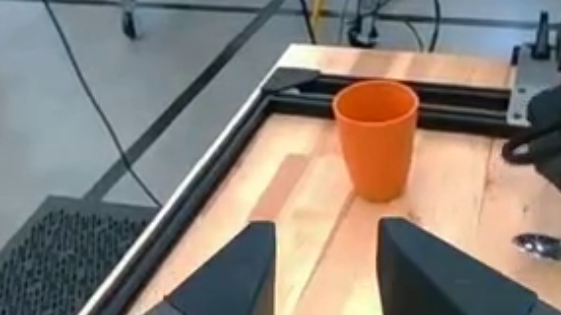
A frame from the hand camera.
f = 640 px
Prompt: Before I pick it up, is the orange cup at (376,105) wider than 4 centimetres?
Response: Yes.

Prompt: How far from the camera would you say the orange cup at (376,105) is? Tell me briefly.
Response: About 64.2 centimetres.

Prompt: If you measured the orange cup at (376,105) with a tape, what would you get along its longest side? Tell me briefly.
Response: Best guess, 12.0 centimetres.

